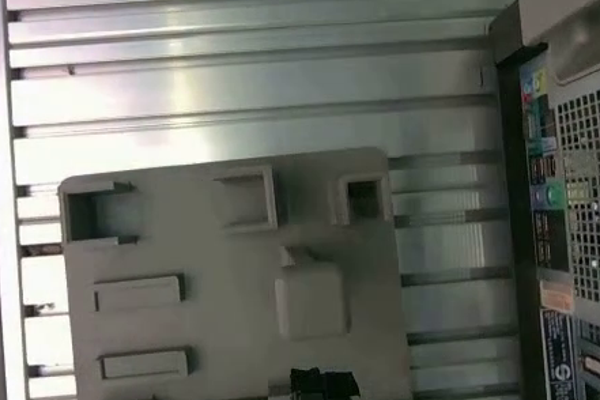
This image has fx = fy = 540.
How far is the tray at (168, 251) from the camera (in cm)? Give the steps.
Physical size ~ 21.6 cm
Edges: (71, 328), (400, 293)
Apparent size = sqrt((400 - 71)**2 + (328 - 293)**2) = 331 px
Depth = focal length * physical size / apparent size = 540 * 21.6 / 331 = 35.2 cm
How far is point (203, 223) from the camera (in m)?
0.353
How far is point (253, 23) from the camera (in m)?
0.368
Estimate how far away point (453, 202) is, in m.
0.367
